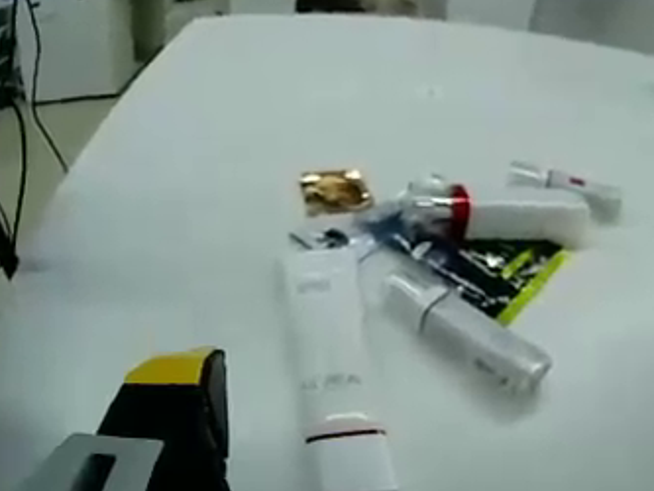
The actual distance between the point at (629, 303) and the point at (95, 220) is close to 0.478 m.
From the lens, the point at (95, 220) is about 0.355 m away.
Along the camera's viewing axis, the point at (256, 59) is 0.687 m out.
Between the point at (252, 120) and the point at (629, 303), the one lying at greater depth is the point at (252, 120).
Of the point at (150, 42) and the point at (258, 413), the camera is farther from the point at (150, 42).
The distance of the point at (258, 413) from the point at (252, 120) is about 0.372 m.
